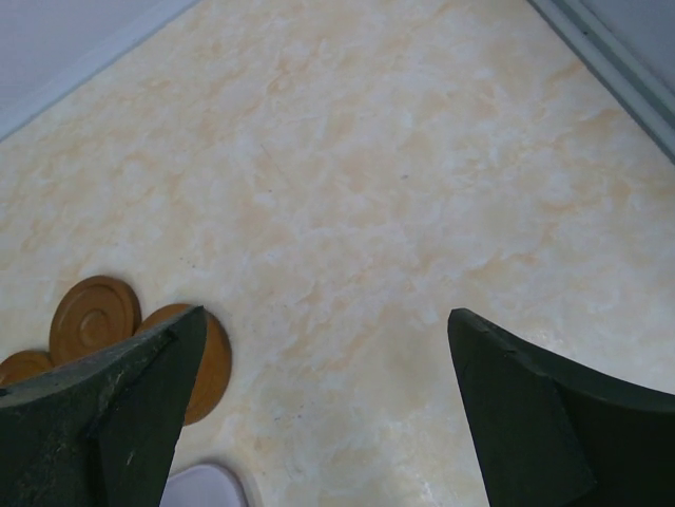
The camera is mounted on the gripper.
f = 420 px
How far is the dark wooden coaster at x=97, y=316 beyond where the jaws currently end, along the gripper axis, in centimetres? 14.3 cm
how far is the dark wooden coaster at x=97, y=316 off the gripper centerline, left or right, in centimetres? 24.0 cm left
